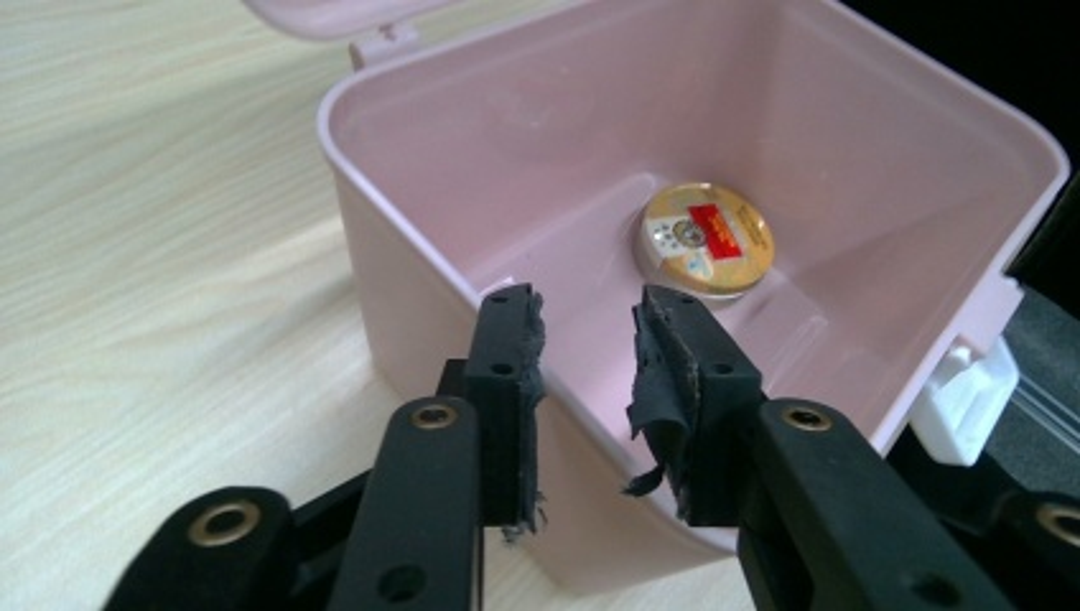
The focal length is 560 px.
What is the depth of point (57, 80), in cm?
30.0
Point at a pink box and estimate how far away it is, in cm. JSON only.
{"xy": [508, 138], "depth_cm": 22.5}
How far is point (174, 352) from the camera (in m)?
0.23
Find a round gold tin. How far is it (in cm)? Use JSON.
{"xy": [706, 248], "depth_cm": 28.1}
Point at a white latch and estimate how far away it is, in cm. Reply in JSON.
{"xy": [961, 400], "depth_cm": 15.6}
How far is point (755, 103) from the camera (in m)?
0.27
